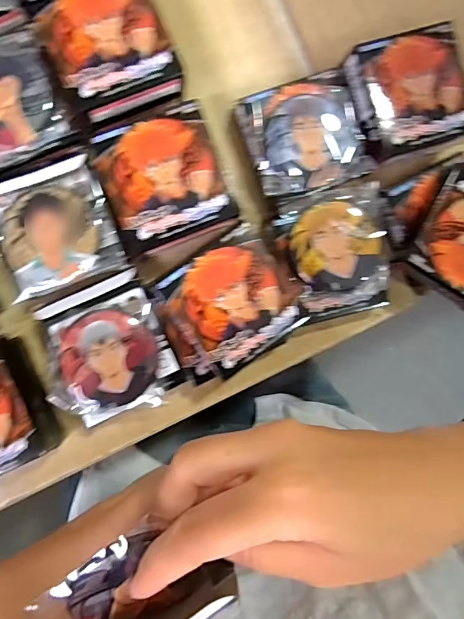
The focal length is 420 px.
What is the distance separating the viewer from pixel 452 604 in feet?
0.736

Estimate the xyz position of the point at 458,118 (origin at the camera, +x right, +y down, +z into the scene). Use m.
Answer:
(0.140, -0.118, 0.261)

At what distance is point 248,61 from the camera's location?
11.29 inches

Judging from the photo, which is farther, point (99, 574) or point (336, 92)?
point (336, 92)

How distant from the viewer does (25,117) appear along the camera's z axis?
23.8 cm

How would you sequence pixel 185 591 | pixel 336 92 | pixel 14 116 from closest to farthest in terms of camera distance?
pixel 185 591
pixel 14 116
pixel 336 92

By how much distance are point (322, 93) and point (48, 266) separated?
0.197 m

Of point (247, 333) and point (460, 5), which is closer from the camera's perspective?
point (247, 333)

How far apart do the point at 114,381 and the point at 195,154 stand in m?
0.137

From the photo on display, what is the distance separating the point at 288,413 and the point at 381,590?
22.2 centimetres

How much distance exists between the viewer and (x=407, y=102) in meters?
0.258

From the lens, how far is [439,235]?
258mm

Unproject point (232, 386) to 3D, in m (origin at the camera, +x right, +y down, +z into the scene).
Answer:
(0.001, 0.052, 0.284)

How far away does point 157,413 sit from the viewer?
0.903 feet

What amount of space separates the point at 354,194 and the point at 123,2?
171mm

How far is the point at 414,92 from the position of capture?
0.845ft

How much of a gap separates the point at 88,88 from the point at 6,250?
102mm

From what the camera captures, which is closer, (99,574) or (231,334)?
(99,574)

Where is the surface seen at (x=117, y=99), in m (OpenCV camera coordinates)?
(-0.066, -0.120, 0.241)

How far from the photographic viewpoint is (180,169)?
0.776ft

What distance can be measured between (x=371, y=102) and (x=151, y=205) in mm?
151

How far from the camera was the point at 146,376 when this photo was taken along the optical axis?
0.250m

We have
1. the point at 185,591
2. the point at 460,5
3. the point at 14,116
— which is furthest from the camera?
the point at 460,5
